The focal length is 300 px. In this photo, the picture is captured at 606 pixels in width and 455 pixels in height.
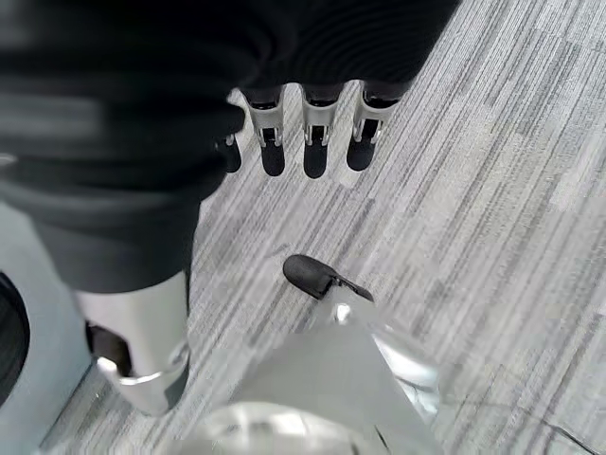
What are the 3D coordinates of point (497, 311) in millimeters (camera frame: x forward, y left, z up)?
(541, -379, -128)

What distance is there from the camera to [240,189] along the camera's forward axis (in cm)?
62.6

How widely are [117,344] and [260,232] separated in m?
0.54

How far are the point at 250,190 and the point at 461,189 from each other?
16.20 inches

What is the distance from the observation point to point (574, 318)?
1.719ft

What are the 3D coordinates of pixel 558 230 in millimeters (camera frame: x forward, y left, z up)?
(541, -490, 18)

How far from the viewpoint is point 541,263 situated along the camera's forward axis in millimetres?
539

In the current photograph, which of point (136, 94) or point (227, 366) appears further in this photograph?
point (227, 366)

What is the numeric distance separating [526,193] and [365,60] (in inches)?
24.94

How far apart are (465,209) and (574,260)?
0.672ft

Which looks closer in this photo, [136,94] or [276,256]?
[136,94]

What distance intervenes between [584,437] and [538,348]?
0.559 feet

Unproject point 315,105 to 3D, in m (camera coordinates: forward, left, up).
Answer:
(0.140, -0.013, 0.063)

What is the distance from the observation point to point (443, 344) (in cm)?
54.9

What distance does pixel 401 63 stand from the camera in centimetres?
8.5

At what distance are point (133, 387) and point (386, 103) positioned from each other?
13.8 cm

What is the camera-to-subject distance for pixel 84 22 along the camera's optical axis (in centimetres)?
3.8

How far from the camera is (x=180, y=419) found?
0.59 metres

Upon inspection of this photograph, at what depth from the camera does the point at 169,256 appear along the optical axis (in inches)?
2.57

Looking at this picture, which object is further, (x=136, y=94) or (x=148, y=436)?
(x=148, y=436)

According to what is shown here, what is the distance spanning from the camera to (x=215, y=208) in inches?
24.77
